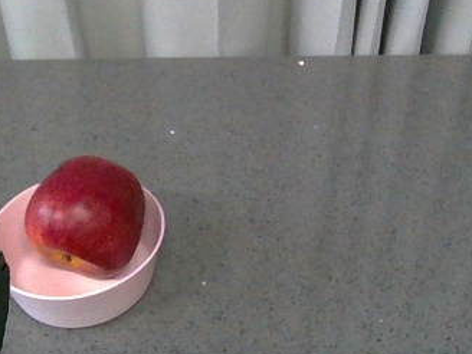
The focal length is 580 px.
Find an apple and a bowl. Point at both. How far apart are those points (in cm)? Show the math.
Apple: pixel (85, 212), depth: about 36.4 cm
Bowl: pixel (88, 304), depth: about 35.5 cm
Gap in the image plane: about 5.6 cm
Depth gap = 36.4 - 35.5 = 0.9 cm
Straight-line distance = sqrt(gap in the image plane^2 + depth gap^2) = sqrt(5.6^2 + 0.9^2) = 5.7 cm
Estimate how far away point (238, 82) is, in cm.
68.6
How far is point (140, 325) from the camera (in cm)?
37.8
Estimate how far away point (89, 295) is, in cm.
35.0
